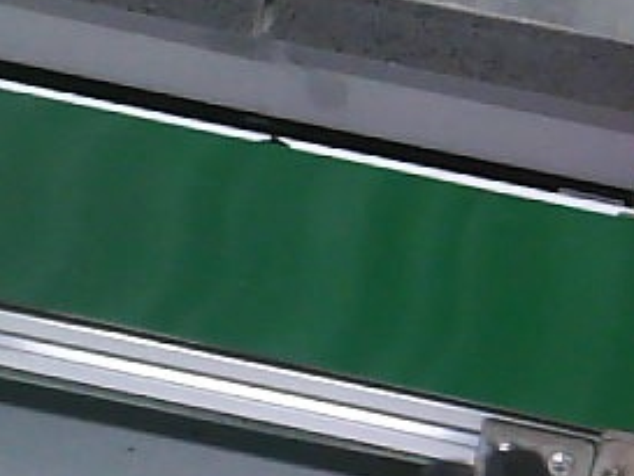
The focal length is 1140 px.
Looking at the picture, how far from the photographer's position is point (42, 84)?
2.320ft

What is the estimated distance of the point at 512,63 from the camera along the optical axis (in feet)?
1.976

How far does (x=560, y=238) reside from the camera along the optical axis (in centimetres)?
42.5

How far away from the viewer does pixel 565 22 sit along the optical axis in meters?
0.597

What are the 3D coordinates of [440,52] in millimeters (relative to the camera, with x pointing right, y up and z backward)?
(66, 100, -612)

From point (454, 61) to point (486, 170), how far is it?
75 millimetres

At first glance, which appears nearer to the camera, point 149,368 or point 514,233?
point 149,368

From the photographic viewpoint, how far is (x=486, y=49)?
60.3 cm

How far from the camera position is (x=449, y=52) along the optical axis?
0.610 meters

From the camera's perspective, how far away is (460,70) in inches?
24.14

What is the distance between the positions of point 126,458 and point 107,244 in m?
0.074

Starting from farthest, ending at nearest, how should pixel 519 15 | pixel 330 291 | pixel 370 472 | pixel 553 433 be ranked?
pixel 519 15 → pixel 370 472 → pixel 330 291 → pixel 553 433

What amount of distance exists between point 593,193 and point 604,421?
0.334m

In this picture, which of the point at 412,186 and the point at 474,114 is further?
the point at 474,114

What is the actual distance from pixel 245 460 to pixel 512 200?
14.4 cm

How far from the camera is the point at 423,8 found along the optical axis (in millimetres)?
604

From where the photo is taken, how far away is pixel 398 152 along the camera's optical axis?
66.5cm

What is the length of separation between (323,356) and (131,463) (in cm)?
9.7

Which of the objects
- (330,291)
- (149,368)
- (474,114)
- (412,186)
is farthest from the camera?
(474,114)

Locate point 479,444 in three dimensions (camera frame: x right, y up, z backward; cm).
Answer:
(4.7, -6.0, -32.7)

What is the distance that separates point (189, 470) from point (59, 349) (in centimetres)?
7.4

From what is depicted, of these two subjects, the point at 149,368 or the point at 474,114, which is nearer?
the point at 149,368

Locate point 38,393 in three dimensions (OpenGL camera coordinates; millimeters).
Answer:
(-99, -56, -432)
